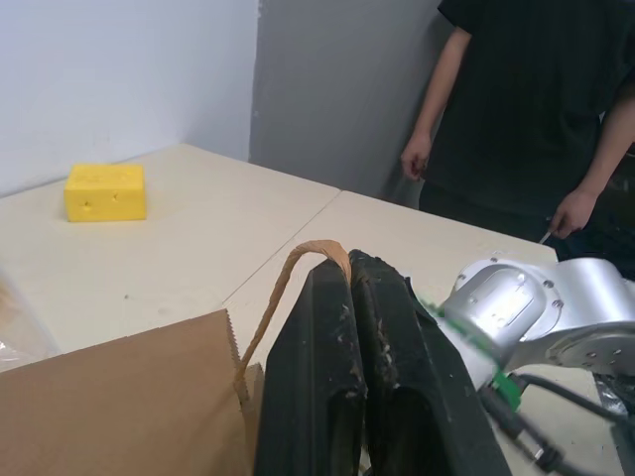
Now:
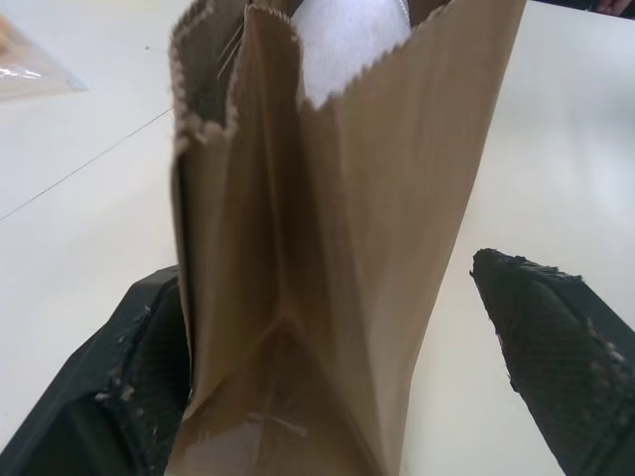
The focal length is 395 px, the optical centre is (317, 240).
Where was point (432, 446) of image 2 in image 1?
out of view
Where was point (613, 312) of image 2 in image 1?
on the gripper
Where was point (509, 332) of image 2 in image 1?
on the gripper
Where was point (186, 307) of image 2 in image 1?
on the gripper
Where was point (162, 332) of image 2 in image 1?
on the gripper
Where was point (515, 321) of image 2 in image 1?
on the gripper
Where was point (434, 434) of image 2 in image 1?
out of view
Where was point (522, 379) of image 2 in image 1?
on the gripper
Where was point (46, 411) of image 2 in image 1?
on the gripper
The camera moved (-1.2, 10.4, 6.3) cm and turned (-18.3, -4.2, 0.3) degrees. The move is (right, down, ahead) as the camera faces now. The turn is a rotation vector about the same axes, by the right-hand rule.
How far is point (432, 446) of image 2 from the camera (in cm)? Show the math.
Match in image 1: out of view, so can't triangulate
Depth by eye ≈ 13.4 cm
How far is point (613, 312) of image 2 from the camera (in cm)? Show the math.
Match in image 1: it moves with the camera, so can't triangulate
Depth by eye ≈ 6.5 cm
